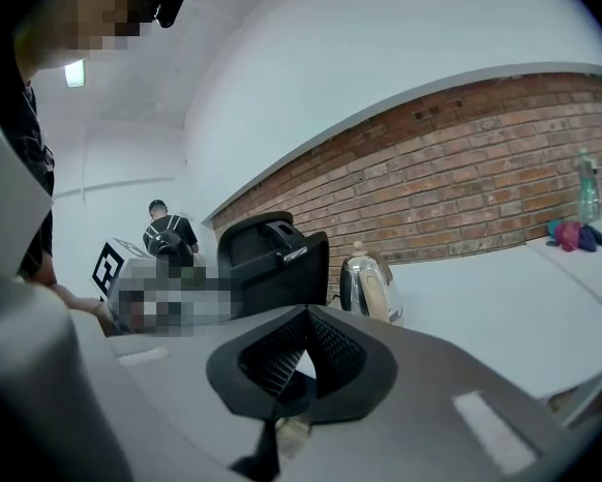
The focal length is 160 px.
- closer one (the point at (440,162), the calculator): Calculator not found
